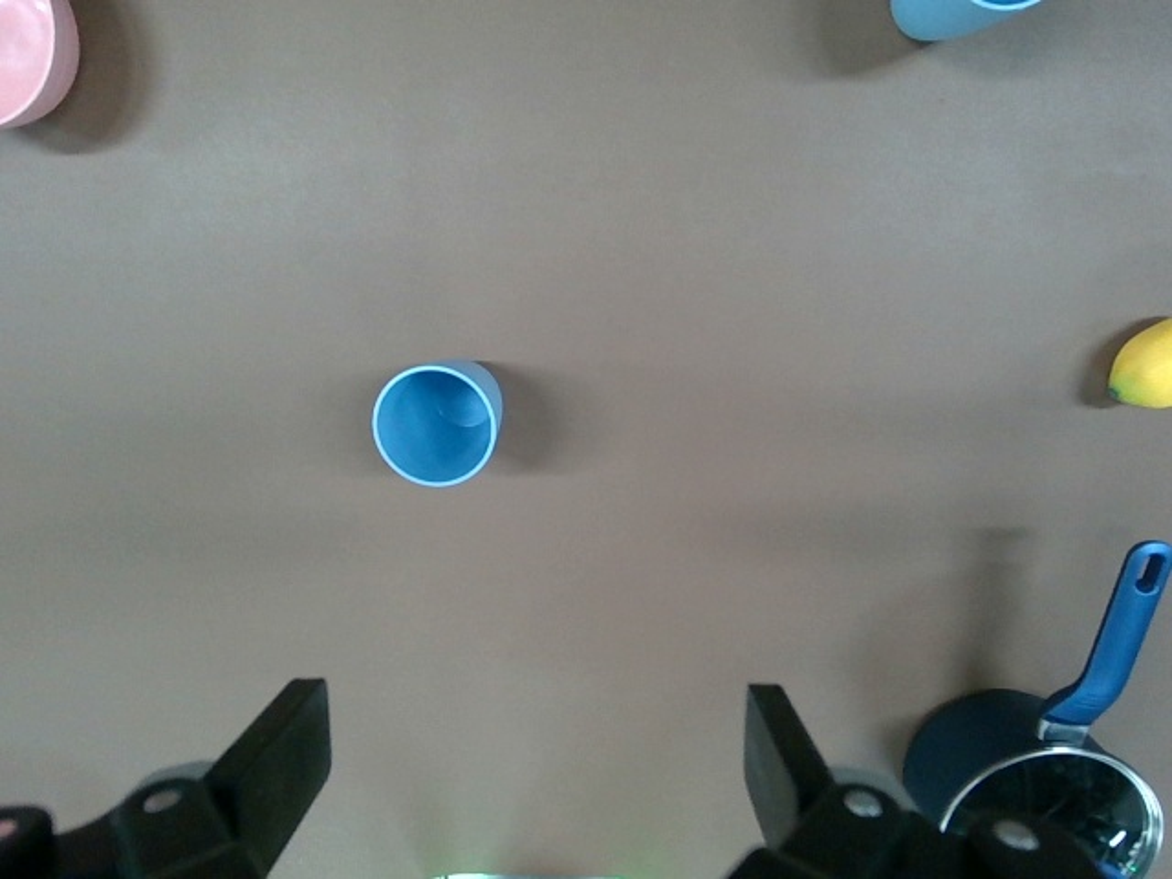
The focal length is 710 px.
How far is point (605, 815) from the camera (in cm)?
65.0
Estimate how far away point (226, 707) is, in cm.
62.8
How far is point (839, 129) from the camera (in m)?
0.494
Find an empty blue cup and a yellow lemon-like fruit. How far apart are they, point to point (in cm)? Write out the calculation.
Empty blue cup: at (436, 422), depth ≈ 53.5 cm
Yellow lemon-like fruit: at (1143, 363), depth ≈ 49.2 cm
Gap in the image plane ≈ 50.6 cm
Depth gap = 53.5 − 49.2 = 4.3 cm
Distance = √(gap in the image plane² + depth gap²) = √(50.6² + 4.3²) = 50.8 cm
